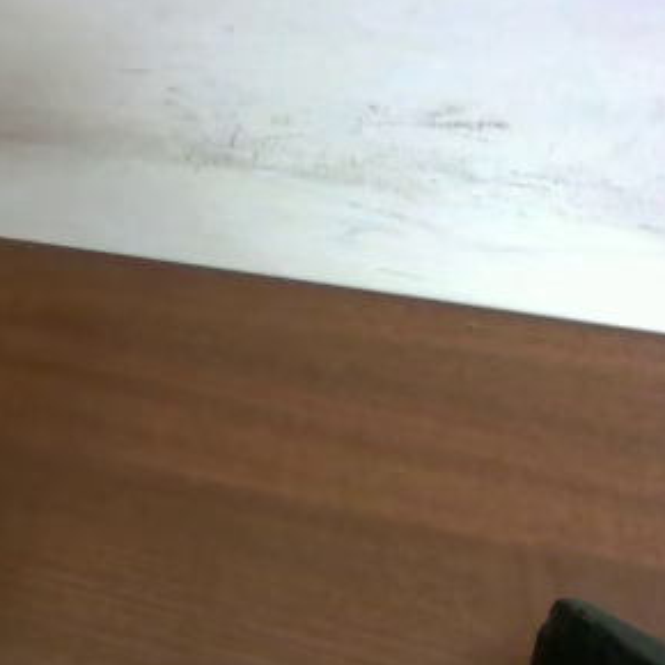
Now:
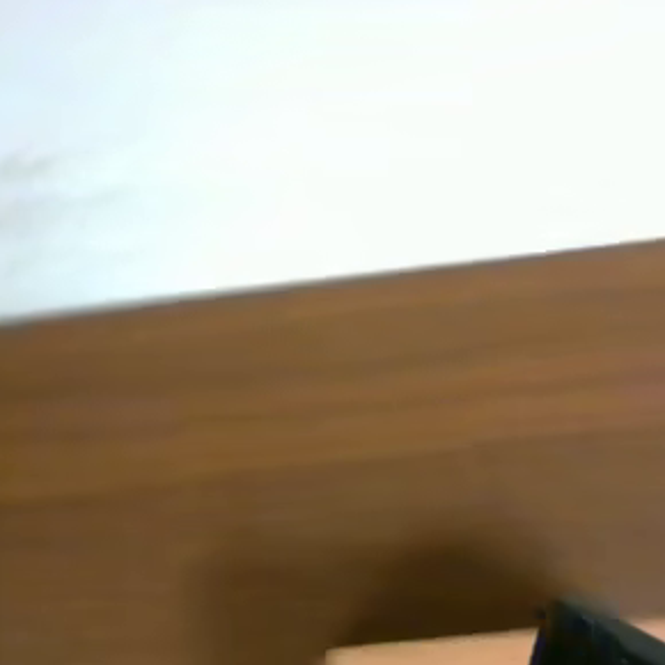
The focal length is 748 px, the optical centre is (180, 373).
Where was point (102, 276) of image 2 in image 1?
[452, 267]
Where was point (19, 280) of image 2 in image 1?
[351, 244]
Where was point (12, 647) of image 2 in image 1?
out of view
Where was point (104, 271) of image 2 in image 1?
[459, 263]
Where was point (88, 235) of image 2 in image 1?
[477, 219]
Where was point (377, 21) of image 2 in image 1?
out of view
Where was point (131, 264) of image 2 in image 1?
[498, 265]
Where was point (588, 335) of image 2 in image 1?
out of view
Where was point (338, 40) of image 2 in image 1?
out of view
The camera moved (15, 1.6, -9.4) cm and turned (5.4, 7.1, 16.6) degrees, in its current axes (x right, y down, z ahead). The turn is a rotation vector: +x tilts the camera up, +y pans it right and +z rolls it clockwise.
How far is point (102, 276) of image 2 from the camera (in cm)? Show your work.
In image 1: (452, 267)
Lens distortion: small
Without the rotation = (452, 267) rotated by (-5.4, -7.1, -16.6) degrees = (320, 283)
Parallax in x = 320 - 102 = 218 px
Pixels from centre = 320 - 180 = 140 px
Depth = (focal length · move right - pixels from centre · move ahead) / parallax = (748 · 15 - 140 · (-9.4)) / 218 = (11220 - (-1316)) / 218 = 12536 / 218 = 57.5 cm
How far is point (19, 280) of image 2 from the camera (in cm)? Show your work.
In image 1: (351, 244)
Lens distortion: small
Without the rotation = (351, 244) rotated by (-5.4, -7.1, -16.6) degrees = (223, 288)
Parallax in x = 223 - 19 = 204 px
Pixels from centre = 223 - 180 = 43 px
Depth = (focal length · move right - pixels from centre · move ahead) / parallax = (748 · 15 - 43 · (-9.4)) / 204 = (11220 - (-404.2)) / 204 = 11624.2 / 204 = 57.0 cm
